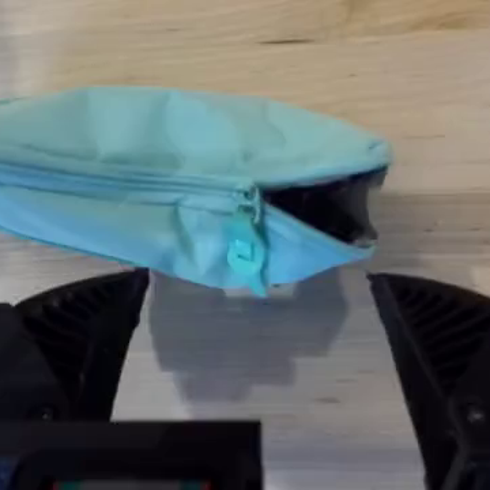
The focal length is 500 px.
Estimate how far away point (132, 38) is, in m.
0.307
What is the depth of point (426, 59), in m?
0.289
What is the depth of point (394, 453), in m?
0.283
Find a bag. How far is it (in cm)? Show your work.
Location: (199, 185)
Edges: (132, 262), (165, 90)
Span in pixels = √((165 − 132)² + (262 − 90)²) = 175 px
Actual span ≈ 8.4 cm
Depth = focal length × actual span ÷ span in pixels = 500 × 8.4 ÷ 175 = 24.0 cm
